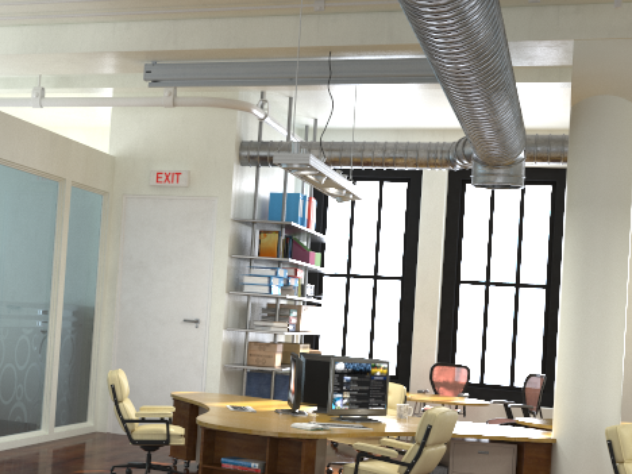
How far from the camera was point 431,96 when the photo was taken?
51.3ft

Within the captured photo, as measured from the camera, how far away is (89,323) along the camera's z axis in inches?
583

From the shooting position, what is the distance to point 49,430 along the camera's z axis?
44.1ft

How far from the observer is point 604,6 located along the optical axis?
11123mm

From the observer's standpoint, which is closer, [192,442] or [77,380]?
[192,442]

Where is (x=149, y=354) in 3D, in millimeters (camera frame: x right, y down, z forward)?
(-2022, 1466, 14973)

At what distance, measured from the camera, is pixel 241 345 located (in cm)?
1572

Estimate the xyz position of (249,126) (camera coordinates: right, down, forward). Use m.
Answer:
(-0.84, -1.41, 15.59)

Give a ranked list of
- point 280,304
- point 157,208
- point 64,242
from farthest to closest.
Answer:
point 280,304, point 157,208, point 64,242

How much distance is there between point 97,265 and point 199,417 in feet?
17.7

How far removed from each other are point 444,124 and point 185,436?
7.14 metres

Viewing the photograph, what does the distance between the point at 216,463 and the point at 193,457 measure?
8.18ft

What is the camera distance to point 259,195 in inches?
644

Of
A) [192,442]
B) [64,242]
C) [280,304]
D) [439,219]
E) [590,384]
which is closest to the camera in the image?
[590,384]

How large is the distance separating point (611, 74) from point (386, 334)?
13.6 meters

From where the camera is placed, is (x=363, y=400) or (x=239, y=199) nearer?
(x=363, y=400)

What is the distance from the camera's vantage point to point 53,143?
13.2 metres

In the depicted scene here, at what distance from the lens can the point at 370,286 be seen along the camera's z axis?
79.9ft

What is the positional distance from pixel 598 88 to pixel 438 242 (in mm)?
7013

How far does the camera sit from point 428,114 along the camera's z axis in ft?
55.5

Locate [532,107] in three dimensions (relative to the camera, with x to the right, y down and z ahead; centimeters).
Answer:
(256, -160, 1620)

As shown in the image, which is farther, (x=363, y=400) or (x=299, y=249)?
(x=299, y=249)

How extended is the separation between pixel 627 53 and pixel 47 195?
5.95 meters
